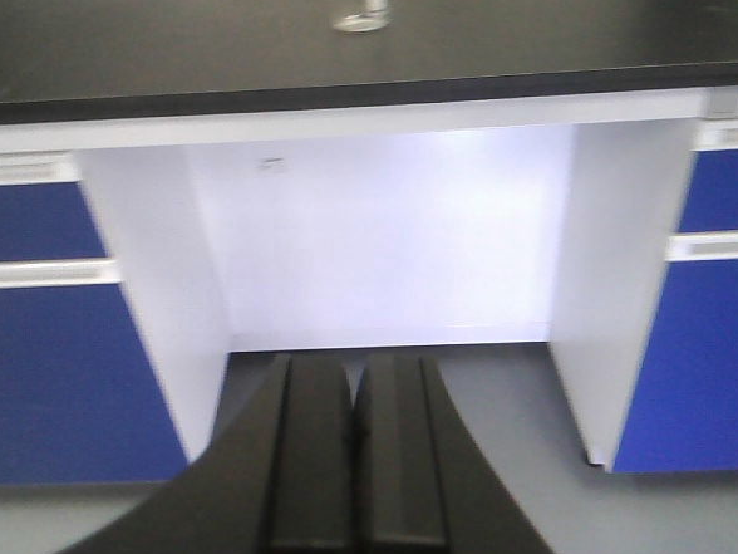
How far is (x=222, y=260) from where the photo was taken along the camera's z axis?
46.56 inches

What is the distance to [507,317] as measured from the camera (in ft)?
4.175

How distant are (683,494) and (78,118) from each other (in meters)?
1.079

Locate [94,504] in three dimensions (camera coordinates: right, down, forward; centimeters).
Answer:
(-48.2, 39.8, 111.4)

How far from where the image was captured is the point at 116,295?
79.8 centimetres

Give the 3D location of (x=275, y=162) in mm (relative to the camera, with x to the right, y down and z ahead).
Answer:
(-163, -199, 1067)

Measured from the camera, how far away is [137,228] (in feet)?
2.703

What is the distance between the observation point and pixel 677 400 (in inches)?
35.34

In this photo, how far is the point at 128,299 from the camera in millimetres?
805

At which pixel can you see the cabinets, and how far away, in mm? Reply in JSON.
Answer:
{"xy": [49, 358], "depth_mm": 854}

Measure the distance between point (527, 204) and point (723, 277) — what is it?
0.396 meters

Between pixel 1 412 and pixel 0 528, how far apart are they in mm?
308

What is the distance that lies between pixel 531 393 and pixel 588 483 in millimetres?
201

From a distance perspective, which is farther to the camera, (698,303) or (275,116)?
(698,303)

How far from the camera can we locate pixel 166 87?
0.612 meters

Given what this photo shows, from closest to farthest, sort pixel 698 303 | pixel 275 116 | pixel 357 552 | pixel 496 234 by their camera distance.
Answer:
pixel 357 552 < pixel 275 116 < pixel 698 303 < pixel 496 234

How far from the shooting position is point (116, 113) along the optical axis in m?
0.614

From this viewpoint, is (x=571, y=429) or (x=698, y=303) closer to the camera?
(x=698, y=303)
